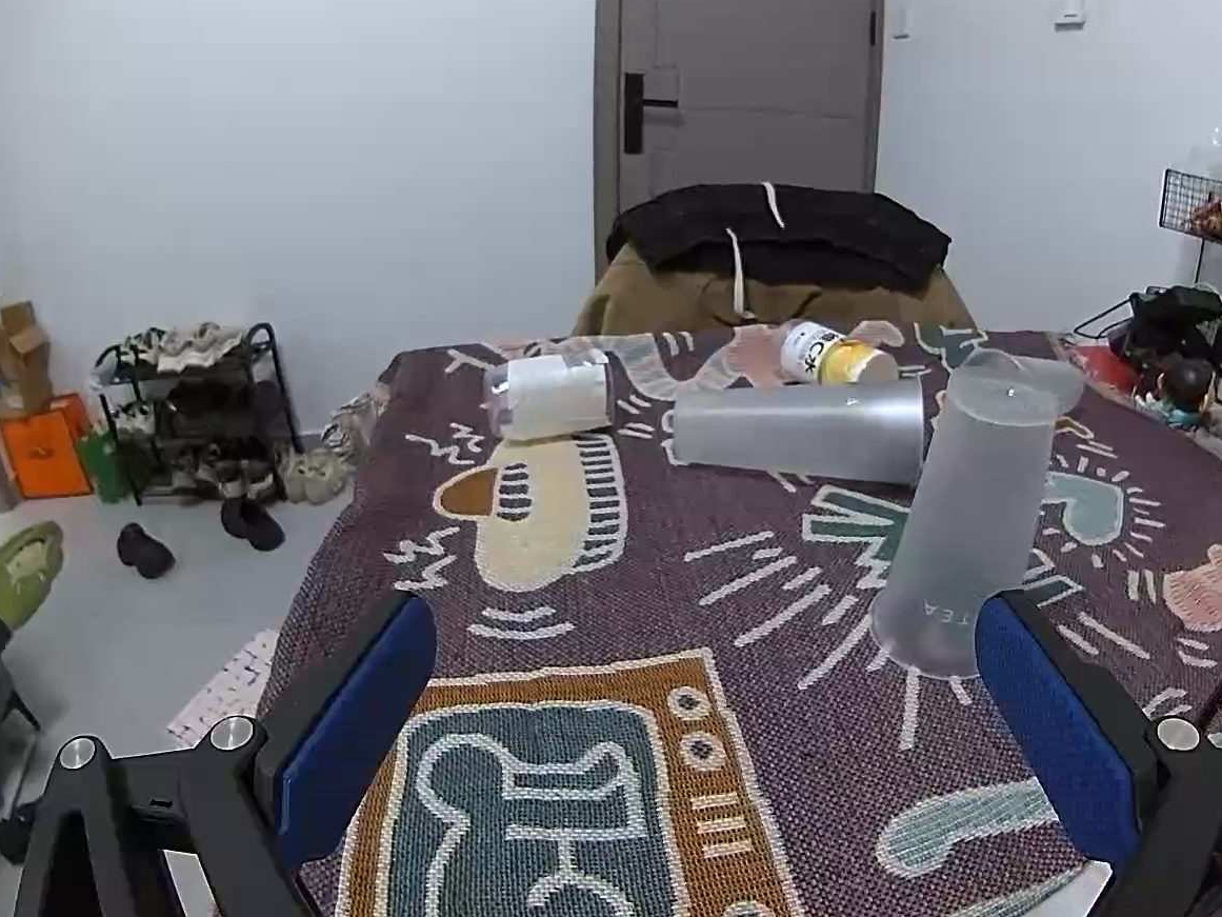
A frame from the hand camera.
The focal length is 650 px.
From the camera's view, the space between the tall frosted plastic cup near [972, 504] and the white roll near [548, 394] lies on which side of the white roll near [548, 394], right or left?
right

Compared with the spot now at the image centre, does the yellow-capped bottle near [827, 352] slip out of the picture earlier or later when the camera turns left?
earlier

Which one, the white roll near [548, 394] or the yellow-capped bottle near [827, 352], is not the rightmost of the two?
the white roll

